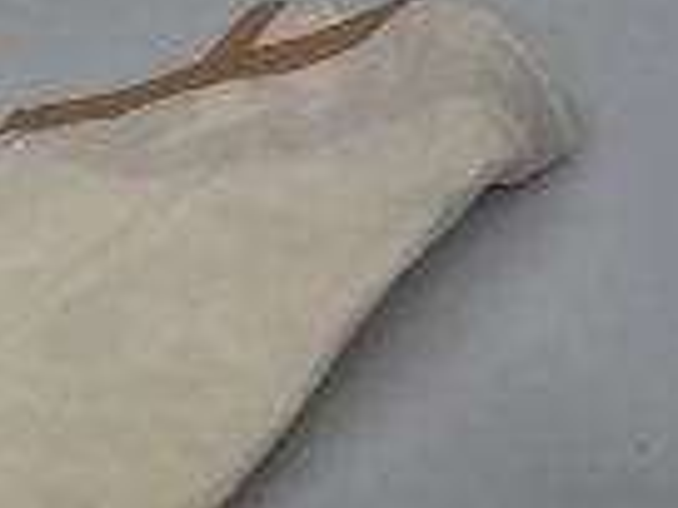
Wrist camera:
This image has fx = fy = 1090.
Q: More than 40 cm between the camera and the spot at (x=316, y=361)?
A: no
Q: The spot at (x=595, y=440) closer than 10 cm to the lens?
A: no
Q: Between the spot at (x=176, y=301) and the spot at (x=316, y=361), what's the distance, in centimetres? Leave out the unit.
A: 4.4
Q: Compute the depth of the spot at (x=510, y=351) in camera coordinates. I need it in centimetres. Leave out the unit.
A: 26.9
